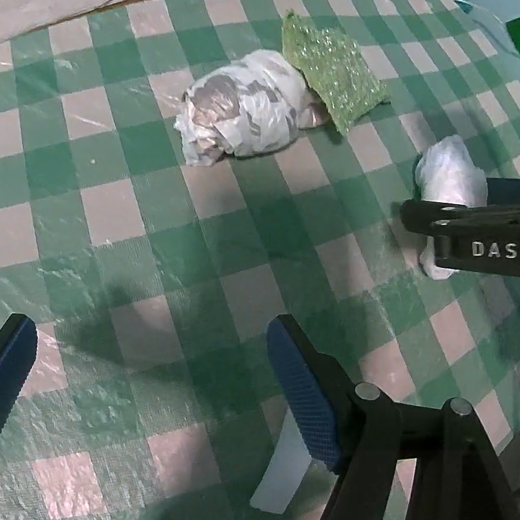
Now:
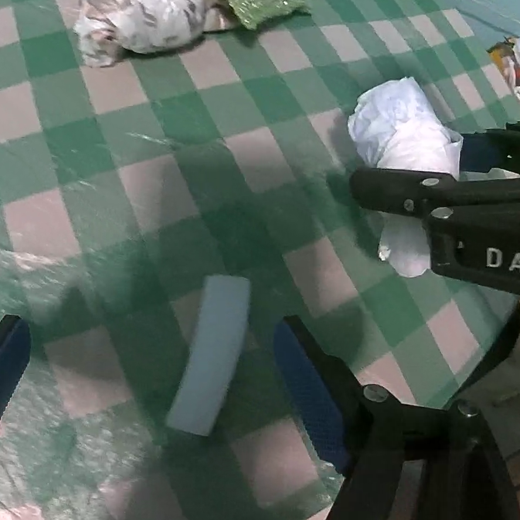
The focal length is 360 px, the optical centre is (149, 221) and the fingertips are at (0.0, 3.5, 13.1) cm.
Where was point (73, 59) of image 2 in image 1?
[173, 157]
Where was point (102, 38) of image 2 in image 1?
[209, 146]
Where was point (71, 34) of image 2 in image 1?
[171, 128]
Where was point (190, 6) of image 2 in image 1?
[291, 111]
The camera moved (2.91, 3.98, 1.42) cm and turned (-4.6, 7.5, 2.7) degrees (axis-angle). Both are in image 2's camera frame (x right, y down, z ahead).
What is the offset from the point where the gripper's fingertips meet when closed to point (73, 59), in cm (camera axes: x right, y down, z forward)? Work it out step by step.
In image 1: (173, 157)
Lens distortion: too large to triangulate
Depth ≈ 19.4 cm
Right of the camera ≈ -4.5 cm
Down from the camera ≈ -9.5 cm
From the fingertips = (right, down, depth) − fingertips = (-4.5, -9.5, 19.4) − (0.0, 3.5, 13.1) = (-4.5, -13.0, 6.3) cm
If I closed now, would that point be between the fingertips? no
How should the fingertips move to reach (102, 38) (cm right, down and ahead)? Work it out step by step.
In image 1: (209, 146)
Lens distortion: too large to triangulate
Depth ≈ 16.9 cm
Right of the camera ≈ -2.4 cm
Down from the camera ≈ -9.5 cm
From the fingertips = (right, down, depth) − fingertips = (-2.4, -9.5, 16.9) − (0.0, 3.5, 13.1) = (-2.4, -13.0, 3.8) cm
If I closed now, would that point be between the fingertips? no
